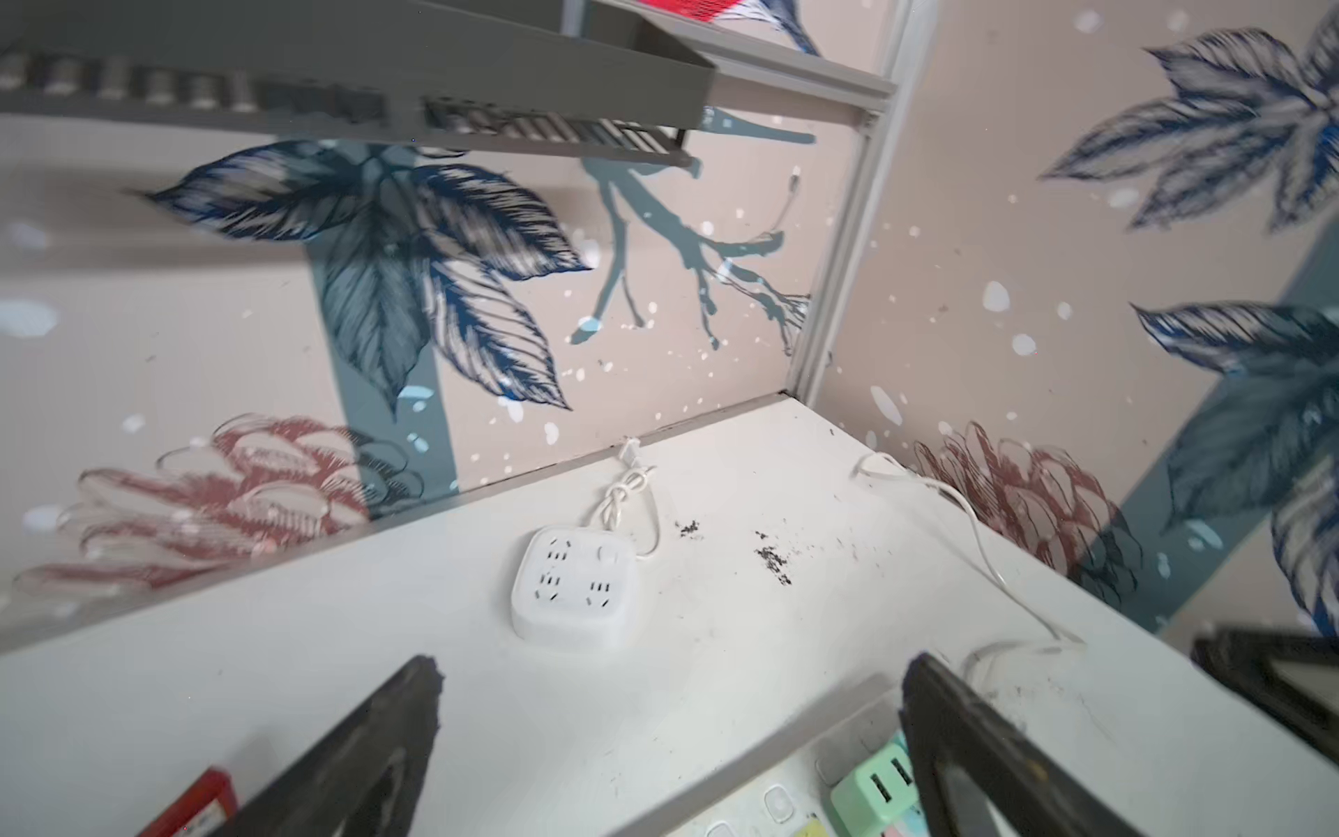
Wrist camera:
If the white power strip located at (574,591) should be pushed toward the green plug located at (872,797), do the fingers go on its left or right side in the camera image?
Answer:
left
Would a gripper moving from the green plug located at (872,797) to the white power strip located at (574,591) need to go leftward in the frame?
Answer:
yes
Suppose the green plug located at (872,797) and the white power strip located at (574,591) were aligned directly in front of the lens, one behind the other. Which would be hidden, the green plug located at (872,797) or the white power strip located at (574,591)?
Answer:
the white power strip
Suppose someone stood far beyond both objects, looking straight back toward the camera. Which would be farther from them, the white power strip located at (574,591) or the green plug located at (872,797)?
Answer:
the green plug
